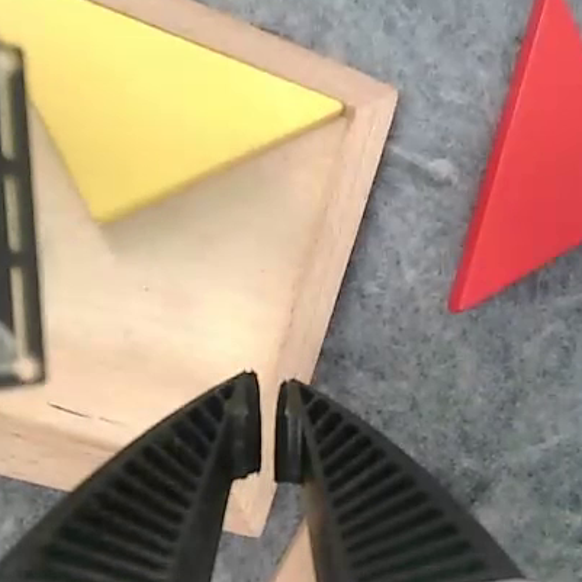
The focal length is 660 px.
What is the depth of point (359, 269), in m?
0.18
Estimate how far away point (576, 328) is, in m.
0.19
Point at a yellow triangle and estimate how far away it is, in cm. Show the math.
Position in the image: (141, 96)
Opposite edges: (84, 200), (152, 28)
Apparent span = sqrt((152 - 84)^2 + (200 - 28)^2) = 185 px
True span: about 4.6 cm
Distance = focal length * true span / apparent span = 660 * 4.6 / 185 = 16.4 cm
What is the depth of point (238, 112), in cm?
16.8
